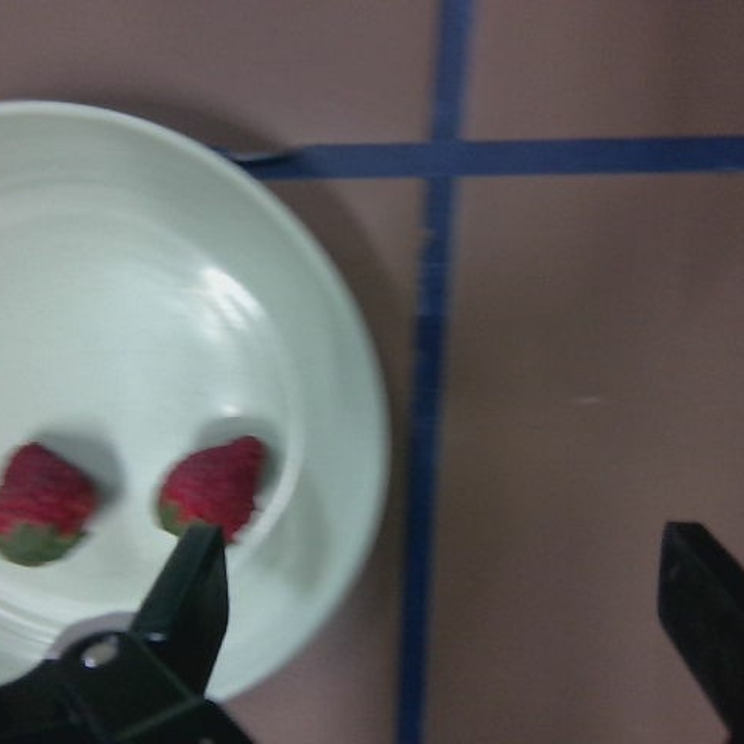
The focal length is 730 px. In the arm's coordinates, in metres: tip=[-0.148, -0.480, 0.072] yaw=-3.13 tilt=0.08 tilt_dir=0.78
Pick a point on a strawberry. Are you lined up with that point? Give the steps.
Strawberry: pixel (44, 502)
Where the gripper would land: (443, 435)
Gap right in the picture ≈ -0.116 m
Gap up in the picture ≈ -0.013 m
Picture right, in the arm's axes = (cos(yaw), sin(yaw)) = (cos(-3.13), sin(-3.13)) = (-1.000, -0.012)
Picture up, in the arm's axes = (-sin(yaw), cos(yaw)) = (0.012, -1.000)
Move = gap right * picture right + gap up * picture up = -0.116 * (-1.000, -0.012) + (-0.013) * (0.012, -1.000) = (0.116, 0.014) m
Target = tip + move = (-0.148, -0.480) + (0.116, 0.014) = (-0.032, -0.466) m
Length of the move = sqrt(0.116^2 + 0.014^2) = 0.117 m
Lined up (within 0.02 m)? 0.117 >= 0.02, so no
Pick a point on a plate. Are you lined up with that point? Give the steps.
Plate: pixel (103, 295)
Where the gripper would land: (443, 435)
Gap right in the picture ≈ -0.101 m
Gap up in the picture ≈ 0.045 m
Picture right, in the arm's axes = (cos(yaw), sin(yaw)) = (cos(-3.13), sin(-3.13)) = (-1.000, -0.012)
Picture up, in the arm's axes = (-sin(yaw), cos(yaw)) = (0.012, -1.000)
Move = gap right * picture right + gap up * picture up = -0.101 * (-1.000, -0.012) + 0.045 * (0.012, -1.000) = (0.102, -0.044) m
Target = tip + move = (-0.148, -0.480) + (0.102, -0.044) = (-0.046, -0.524) m
Length of the move = sqrt(0.102^2 + (-0.044)^2) = 0.111 m
Lined up (within 0.02 m)? 0.111 >= 0.02, so no
